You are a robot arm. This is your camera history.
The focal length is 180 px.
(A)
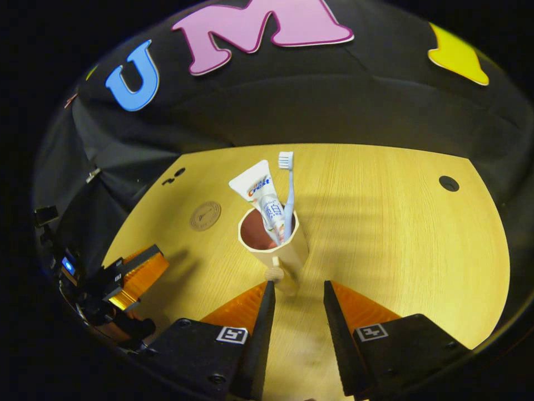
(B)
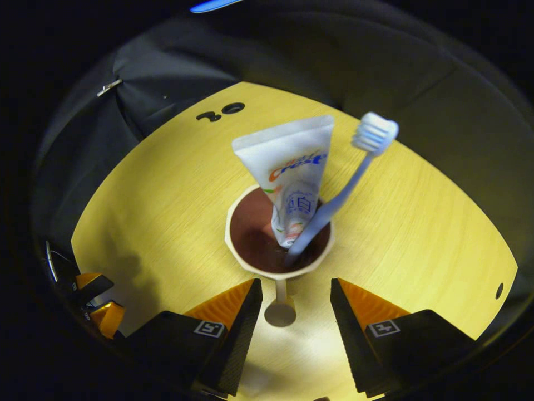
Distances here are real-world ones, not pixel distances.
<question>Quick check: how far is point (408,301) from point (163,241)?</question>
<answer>37.9 cm</answer>
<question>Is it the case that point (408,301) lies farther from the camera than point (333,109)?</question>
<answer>No</answer>
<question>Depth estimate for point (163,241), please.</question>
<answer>24.4 cm</answer>
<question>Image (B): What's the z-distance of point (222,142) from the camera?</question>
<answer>32.7 cm</answer>
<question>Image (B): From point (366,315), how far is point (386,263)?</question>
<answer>15.4 cm</answer>
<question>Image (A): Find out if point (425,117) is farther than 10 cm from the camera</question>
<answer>Yes</answer>
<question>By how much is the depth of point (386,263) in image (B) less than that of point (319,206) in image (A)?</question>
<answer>14.0 cm</answer>
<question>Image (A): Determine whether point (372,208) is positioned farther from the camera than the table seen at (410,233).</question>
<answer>Yes</answer>
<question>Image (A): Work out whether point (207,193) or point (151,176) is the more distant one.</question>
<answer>Point (151,176)</answer>
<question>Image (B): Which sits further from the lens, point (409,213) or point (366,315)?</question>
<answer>Point (409,213)</answer>
